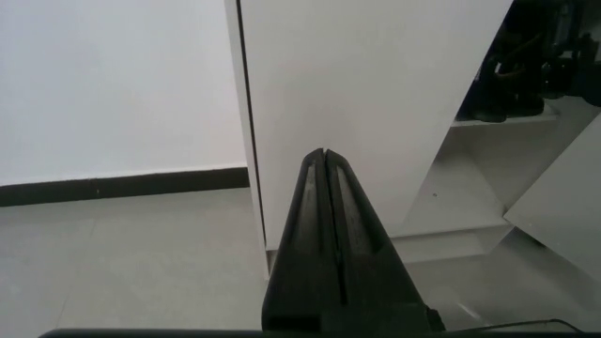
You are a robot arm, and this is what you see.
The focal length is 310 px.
Query: Between point column 408, row 229 and point column 148, row 96, how far is it? In cm, please.
Result: roughly 48.0cm
Query: Who's closer to the camera, point column 408, row 229 or point column 143, row 197?
Result: point column 408, row 229
Query: How far is point column 148, row 96 from me, looking through this camera? In cm, please.
Result: roughly 49.9cm
Query: Distance between point column 185, row 288 and point column 143, row 197 please
In cm, please.
Result: roughly 22.3cm
Query: So how far away from us is point column 185, row 288 in this picture? In cm, please.
Result: roughly 53.6cm
Query: Let me know the depth of point column 417, row 238. In cm, please.
Result: roughly 59.7cm
